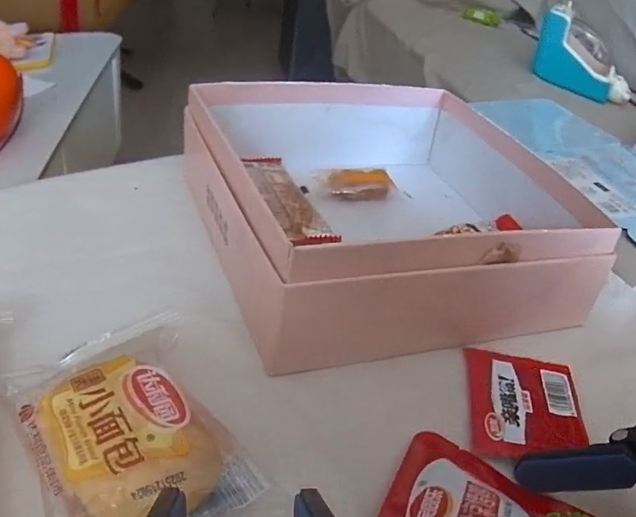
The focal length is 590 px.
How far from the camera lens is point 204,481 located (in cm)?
18.9

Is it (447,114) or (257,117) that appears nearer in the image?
(257,117)

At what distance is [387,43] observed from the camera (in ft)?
4.795

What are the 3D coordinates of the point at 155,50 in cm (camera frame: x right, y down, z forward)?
(-69.3, -96.0, 249.5)

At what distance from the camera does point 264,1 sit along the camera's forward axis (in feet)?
11.481

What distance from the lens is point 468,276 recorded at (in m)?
0.266

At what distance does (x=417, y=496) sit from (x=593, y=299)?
0.176m

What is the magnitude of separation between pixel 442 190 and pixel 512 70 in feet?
2.787

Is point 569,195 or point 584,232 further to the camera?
point 569,195

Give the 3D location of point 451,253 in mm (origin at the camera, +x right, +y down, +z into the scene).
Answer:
(59, -3, 258)

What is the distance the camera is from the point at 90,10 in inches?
68.53

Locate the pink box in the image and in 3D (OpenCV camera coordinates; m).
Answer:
(393, 279), at (0.032, 0.008, 0.250)

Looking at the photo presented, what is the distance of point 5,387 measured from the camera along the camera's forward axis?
229mm

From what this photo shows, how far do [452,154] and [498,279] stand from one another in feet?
0.628

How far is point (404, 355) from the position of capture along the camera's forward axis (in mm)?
284

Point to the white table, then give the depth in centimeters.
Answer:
(76, 215), 34.8 centimeters

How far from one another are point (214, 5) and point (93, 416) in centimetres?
366.3

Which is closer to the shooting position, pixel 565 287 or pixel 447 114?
pixel 565 287

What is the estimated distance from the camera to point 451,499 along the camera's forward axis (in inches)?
8.60
